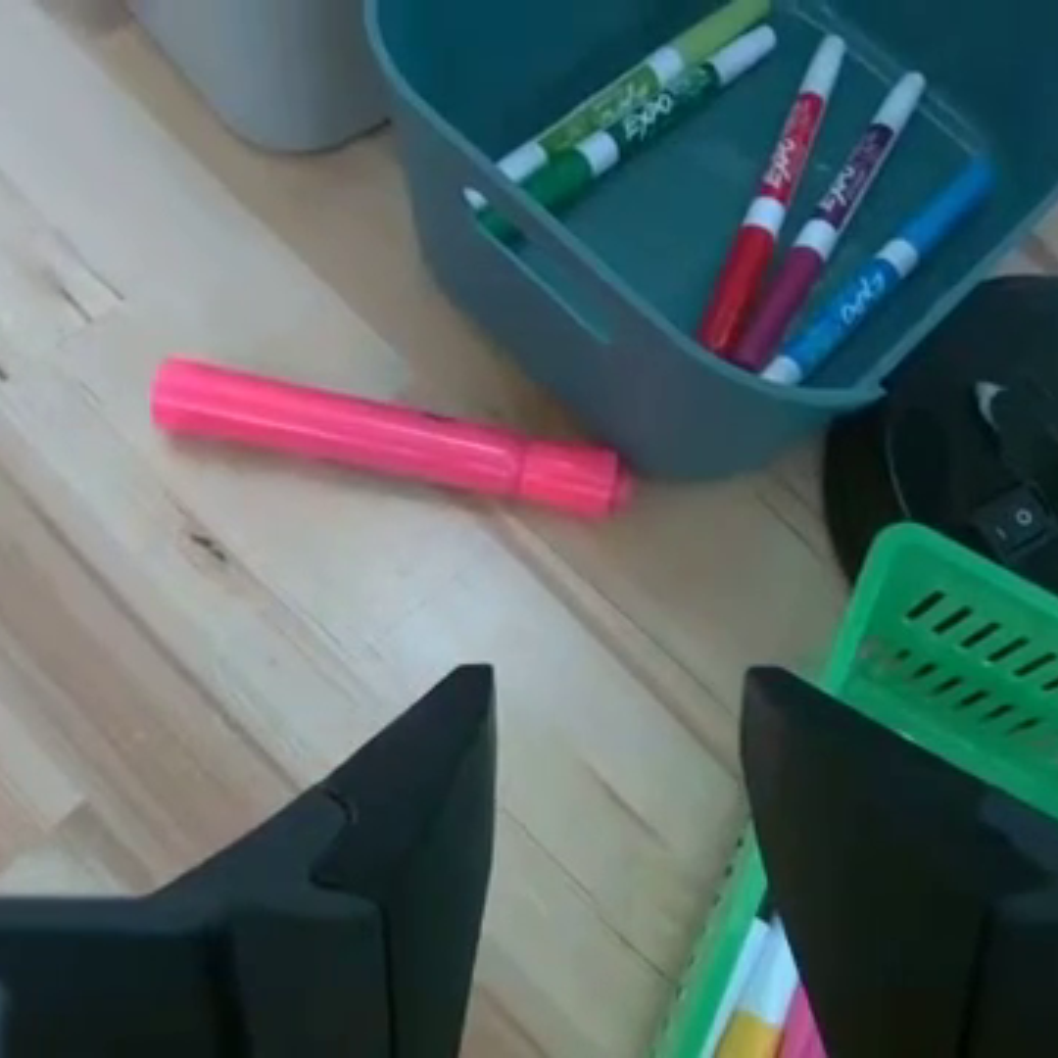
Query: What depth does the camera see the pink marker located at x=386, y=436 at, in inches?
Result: 9.3
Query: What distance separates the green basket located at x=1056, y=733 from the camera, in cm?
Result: 23.3
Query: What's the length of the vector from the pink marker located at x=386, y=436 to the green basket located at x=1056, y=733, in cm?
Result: 18.1
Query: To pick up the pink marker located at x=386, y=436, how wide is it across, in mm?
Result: 18
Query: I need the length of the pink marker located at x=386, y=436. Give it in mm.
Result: 120
